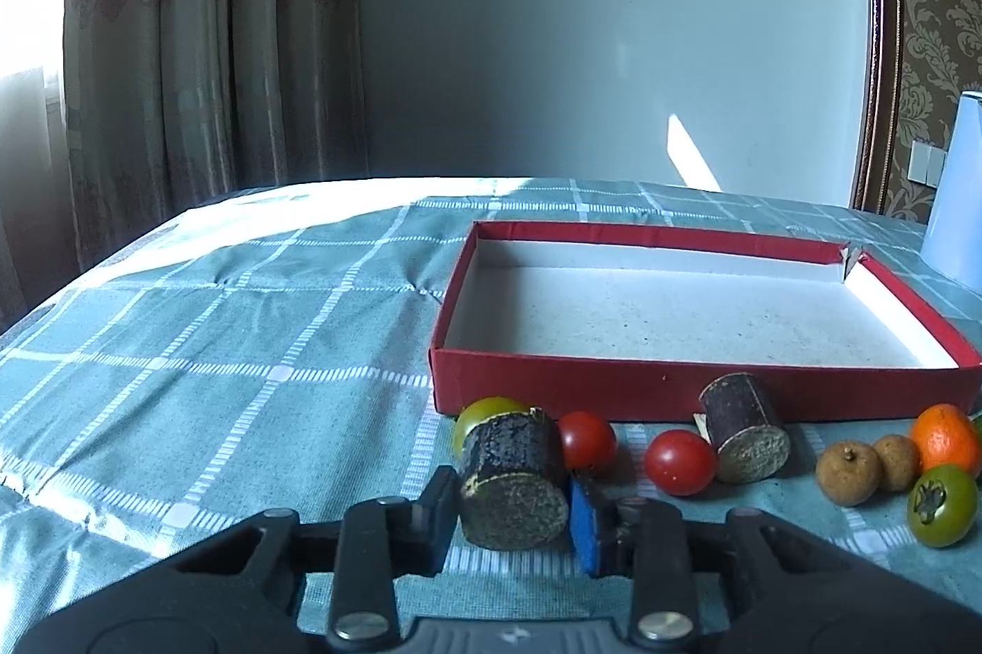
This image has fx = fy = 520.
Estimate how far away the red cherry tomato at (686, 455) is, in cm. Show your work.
Actual size ≈ 2.4 cm
Edges: (656, 486), (703, 439)
Size in pixels = √((703 - 656)² + (486 - 439)²) = 66 px
Depth = focal length · actual size / size in pixels = 520 · 2.4 / 66 = 18.9 cm
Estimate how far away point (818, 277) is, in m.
0.37
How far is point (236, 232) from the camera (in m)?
0.46
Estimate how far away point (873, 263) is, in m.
0.34
